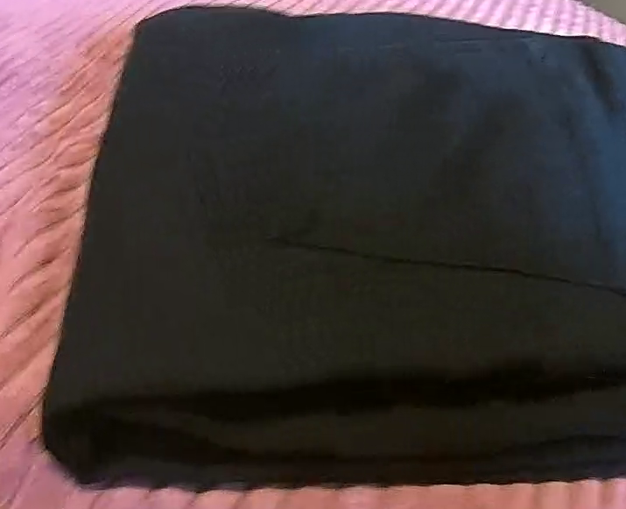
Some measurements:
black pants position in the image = (427, 243)
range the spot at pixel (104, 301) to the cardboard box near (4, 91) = Not in view
